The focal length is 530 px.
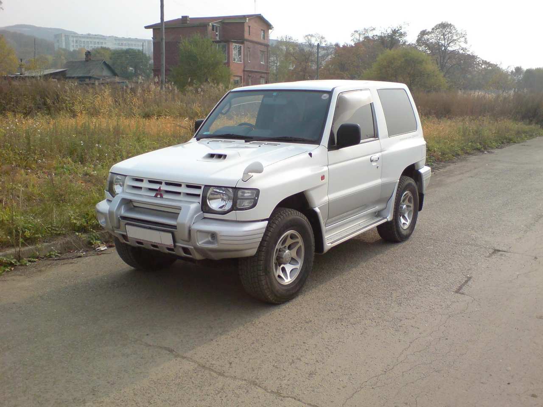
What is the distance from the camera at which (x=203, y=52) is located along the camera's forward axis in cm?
5266

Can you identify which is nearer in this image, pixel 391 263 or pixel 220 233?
pixel 220 233

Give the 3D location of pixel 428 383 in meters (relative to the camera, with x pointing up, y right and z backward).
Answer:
(-1.16, 1.01, -3.41)

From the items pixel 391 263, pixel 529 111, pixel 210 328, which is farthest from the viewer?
pixel 529 111

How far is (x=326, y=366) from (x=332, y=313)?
92 centimetres

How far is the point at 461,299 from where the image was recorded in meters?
4.80

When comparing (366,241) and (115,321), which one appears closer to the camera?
(115,321)

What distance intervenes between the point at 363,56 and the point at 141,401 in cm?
7550

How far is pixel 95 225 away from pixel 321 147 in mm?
3189

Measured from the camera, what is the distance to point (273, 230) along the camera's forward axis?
4.38 m

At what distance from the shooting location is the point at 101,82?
17031 mm

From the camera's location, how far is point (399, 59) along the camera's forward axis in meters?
49.6

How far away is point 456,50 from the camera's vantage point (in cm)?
7075

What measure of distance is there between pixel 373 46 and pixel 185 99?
204 ft

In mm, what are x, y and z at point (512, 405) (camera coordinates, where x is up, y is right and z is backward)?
(-1208, 1436, -3158)

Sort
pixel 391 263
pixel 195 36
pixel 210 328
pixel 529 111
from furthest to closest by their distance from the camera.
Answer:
pixel 195 36, pixel 529 111, pixel 391 263, pixel 210 328

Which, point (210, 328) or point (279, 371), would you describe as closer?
point (279, 371)

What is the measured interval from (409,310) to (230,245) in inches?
66.4

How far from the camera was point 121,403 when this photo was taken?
10.4ft

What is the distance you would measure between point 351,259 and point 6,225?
12.9 feet

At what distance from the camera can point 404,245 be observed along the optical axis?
6.52m

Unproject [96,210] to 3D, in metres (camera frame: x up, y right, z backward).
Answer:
(-0.07, -1.59, -4.81)

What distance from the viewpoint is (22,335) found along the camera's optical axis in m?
4.05
